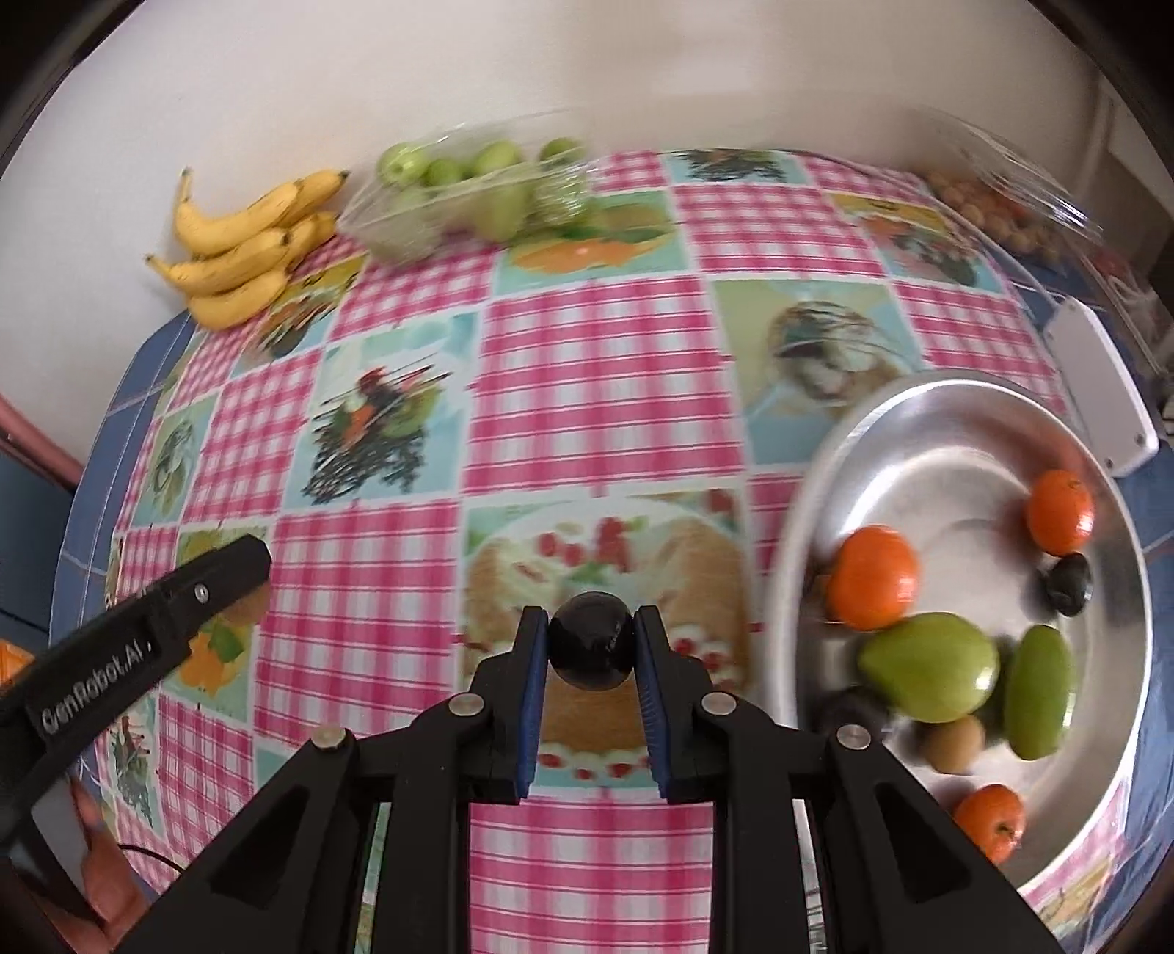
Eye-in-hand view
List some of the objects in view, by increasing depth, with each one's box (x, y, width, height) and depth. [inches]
- green mango: [857, 612, 142, 112], 4.3 in
- orange fruit: [826, 525, 93, 106], 5.0 in
- clear plastic container: [338, 110, 255, 154], 8.8 in
- green apple: [539, 136, 46, 26], 8.8 in
- green apple: [472, 183, 60, 61], 9.7 in
- green apple: [376, 143, 53, 45], 10.2 in
- green apple: [470, 140, 52, 37], 10.8 in
- green apple: [423, 157, 41, 31], 11.2 in
- yellow banana: [277, 170, 72, 57], 11.4 in
- yellow banana: [188, 268, 100, 63], 12.1 in
- yellow banana: [281, 211, 56, 60], 12.4 in

